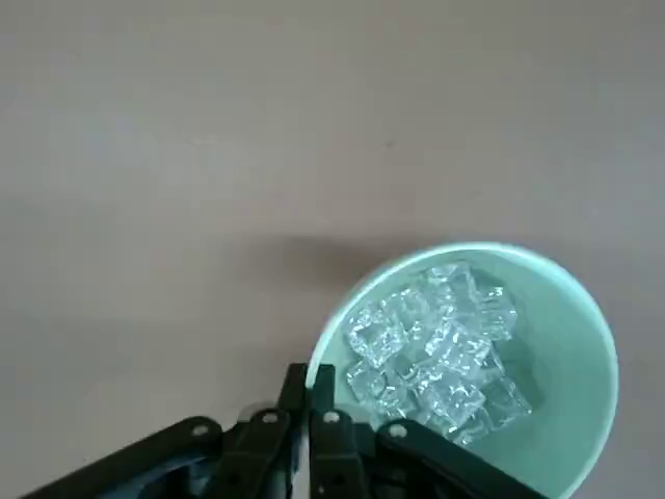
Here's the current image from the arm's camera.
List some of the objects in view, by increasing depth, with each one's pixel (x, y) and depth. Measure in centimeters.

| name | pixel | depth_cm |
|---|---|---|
| clear ice cube | [450, 288] | 17.7 |
| clear ice cube | [497, 314] | 17.7 |
| clear ice cube | [372, 334] | 17.8 |
| clear ice cube | [408, 306] | 17.9 |
| clear ice cube | [505, 404] | 17.9 |
| clear ice cube | [367, 384] | 18.0 |
| clear ice cube | [476, 427] | 18.1 |
| clear ice cube | [457, 350] | 18.2 |
| clear ice cube | [397, 401] | 18.3 |
| clear ice cube | [451, 397] | 18.3 |

